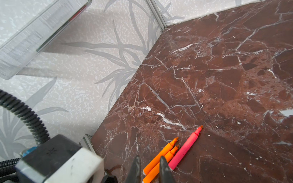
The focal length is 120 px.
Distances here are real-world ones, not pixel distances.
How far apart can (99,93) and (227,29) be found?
590mm

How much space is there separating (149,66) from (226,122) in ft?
1.31

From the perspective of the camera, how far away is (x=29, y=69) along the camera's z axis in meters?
0.45

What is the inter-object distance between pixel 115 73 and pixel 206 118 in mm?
491

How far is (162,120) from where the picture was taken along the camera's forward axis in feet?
1.23

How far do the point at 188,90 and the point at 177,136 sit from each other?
13.8 cm

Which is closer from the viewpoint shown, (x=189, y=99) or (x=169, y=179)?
(x=169, y=179)

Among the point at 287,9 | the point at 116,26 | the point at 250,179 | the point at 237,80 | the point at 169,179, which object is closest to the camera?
the point at 169,179

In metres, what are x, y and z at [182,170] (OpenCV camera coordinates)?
(0.080, 0.165, 0.269)

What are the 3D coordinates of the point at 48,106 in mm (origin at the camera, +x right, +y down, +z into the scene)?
(-396, 56, 498)

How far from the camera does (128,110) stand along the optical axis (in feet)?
1.65

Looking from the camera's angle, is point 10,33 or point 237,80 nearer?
point 237,80

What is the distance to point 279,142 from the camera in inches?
8.08

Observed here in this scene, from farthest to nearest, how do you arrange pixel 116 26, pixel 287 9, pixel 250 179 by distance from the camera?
pixel 116 26, pixel 287 9, pixel 250 179

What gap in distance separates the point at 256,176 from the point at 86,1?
62.2 cm

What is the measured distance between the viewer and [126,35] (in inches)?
25.38

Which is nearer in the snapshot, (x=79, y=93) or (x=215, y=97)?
(x=215, y=97)

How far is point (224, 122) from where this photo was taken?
27.2cm

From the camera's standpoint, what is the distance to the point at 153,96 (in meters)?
0.46

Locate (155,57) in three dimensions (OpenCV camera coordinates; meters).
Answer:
(0.045, -0.158, 0.605)

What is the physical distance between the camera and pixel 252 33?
13.83 inches

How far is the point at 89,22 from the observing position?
53.2 centimetres

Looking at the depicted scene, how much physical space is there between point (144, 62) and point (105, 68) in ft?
0.66
